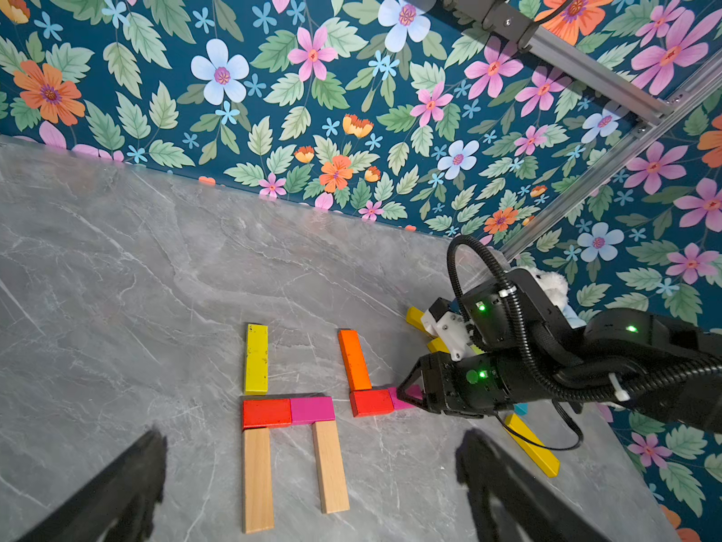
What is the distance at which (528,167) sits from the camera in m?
0.739

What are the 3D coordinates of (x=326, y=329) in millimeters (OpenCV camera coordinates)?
(-60, 89, 486)

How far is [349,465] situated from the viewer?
0.381m

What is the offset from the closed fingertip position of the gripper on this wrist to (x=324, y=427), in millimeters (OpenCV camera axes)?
(-36, 136, 288)

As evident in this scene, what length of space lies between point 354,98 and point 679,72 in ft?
1.933

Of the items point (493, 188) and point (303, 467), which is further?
point (493, 188)

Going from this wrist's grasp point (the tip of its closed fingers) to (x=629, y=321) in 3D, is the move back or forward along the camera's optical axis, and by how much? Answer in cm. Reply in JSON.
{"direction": "forward", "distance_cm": 18.6}

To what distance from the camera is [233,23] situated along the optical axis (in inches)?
16.29

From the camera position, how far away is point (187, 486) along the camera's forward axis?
0.288m

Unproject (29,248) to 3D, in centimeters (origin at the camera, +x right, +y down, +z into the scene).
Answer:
(-43.1, -2.8, 33.6)

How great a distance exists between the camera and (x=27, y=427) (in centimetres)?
25.0

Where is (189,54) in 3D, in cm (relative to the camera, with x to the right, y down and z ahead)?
(-25.8, -30.4, 42.2)

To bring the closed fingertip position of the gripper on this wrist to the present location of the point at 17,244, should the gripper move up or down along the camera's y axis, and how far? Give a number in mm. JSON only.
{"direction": "up", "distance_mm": 84}

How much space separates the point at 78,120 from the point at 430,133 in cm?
62.3

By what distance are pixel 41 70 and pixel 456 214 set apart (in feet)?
2.719

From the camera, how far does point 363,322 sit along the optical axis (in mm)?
536

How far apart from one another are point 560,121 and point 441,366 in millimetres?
558

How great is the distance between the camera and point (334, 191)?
2.187ft

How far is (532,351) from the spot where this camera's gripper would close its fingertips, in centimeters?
28.4

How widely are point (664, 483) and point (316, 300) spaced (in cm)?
75.9

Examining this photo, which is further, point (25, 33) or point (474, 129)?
point (474, 129)

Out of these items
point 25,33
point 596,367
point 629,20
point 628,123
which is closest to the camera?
point 596,367

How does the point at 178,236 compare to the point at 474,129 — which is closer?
the point at 178,236

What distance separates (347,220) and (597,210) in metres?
0.583

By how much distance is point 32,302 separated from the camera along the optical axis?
306 millimetres

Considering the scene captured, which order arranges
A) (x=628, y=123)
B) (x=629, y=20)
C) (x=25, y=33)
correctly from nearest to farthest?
(x=25, y=33)
(x=629, y=20)
(x=628, y=123)

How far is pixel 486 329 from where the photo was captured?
1.117ft
